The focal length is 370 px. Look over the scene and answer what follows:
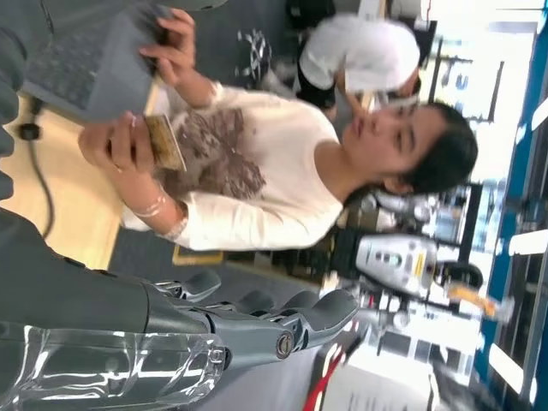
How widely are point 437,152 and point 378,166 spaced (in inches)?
4.11

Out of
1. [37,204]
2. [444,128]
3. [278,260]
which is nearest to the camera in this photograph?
[37,204]

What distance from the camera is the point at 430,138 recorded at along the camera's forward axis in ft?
2.134

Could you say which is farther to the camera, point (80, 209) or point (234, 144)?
point (234, 144)

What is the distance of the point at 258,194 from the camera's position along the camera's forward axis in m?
0.779

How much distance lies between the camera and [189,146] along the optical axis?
80.6cm

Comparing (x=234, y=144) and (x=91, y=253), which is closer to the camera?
(x=91, y=253)

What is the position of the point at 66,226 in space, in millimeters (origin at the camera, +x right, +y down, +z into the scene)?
(-286, 29, 495)

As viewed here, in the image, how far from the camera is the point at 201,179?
0.798 metres

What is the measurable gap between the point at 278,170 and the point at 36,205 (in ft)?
1.496

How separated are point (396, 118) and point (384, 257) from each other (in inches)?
53.16

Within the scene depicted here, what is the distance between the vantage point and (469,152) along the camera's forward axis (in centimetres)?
64.2

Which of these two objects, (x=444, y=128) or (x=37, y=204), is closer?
(x=37, y=204)

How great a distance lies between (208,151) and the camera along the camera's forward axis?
800 millimetres

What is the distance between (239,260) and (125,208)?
1738mm

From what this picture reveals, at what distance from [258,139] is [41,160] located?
0.436m

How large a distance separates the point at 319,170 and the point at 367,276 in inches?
52.43

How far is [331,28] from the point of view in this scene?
2000 millimetres

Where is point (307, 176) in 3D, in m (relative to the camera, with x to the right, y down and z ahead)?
(0.070, -0.059, 0.770)

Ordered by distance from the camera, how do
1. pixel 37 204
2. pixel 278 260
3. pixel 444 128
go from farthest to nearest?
pixel 278 260
pixel 444 128
pixel 37 204

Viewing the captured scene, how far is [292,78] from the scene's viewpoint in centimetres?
230.6

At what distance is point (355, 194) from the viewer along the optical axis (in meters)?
0.794

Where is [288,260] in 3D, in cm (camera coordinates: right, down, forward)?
(8.3, 32.9, 220.0)
